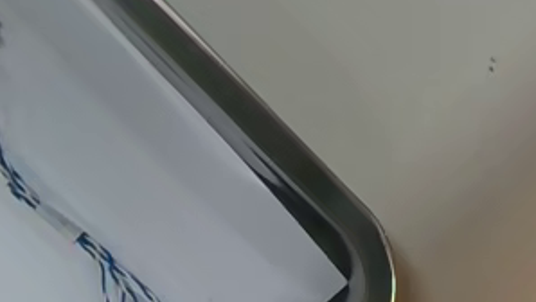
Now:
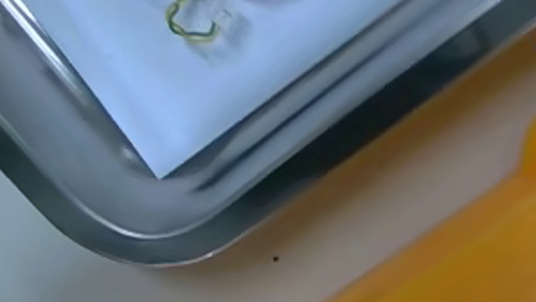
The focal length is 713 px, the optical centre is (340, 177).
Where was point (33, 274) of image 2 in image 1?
out of view
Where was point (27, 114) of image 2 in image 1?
out of view
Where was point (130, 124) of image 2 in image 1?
out of view
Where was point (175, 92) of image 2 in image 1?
out of view
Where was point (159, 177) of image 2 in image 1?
out of view
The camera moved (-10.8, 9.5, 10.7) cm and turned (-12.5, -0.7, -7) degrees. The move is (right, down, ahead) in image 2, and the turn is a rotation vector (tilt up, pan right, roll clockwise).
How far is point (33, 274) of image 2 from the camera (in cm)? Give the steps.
Match in image 1: out of view, so can't triangulate
Depth ~ 24.1 cm
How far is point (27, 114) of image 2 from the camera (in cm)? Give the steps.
Match in image 1: out of view, so can't triangulate
Depth ~ 19.6 cm
